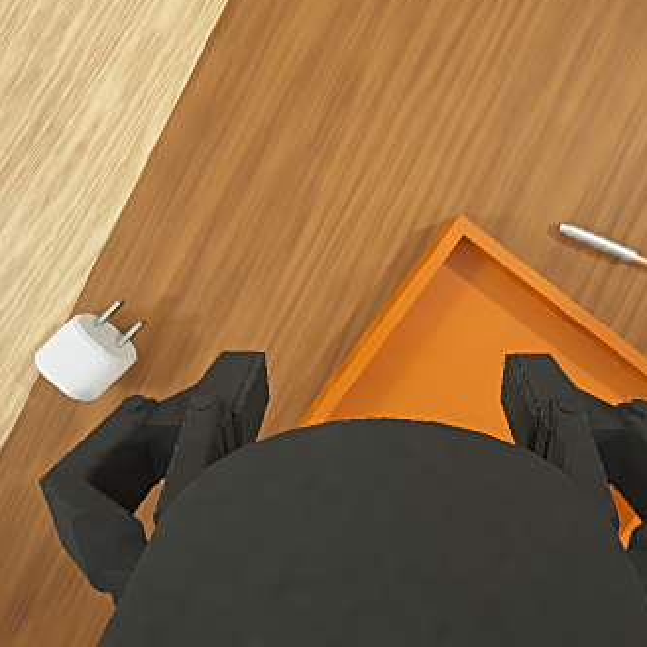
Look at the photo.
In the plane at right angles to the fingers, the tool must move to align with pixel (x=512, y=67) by 2.4 inches to the right and 3.0 inches up.
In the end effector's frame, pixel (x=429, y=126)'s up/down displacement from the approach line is 2.0 inches up.
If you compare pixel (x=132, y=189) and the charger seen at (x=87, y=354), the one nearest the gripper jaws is the charger seen at (x=87, y=354).
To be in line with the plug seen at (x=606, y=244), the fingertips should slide 4.2 inches to the right.
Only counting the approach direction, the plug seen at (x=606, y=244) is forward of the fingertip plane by 4.5 inches.
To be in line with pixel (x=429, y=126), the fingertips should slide 0.8 inches to the right.
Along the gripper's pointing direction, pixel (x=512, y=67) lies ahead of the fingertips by 5.9 inches.
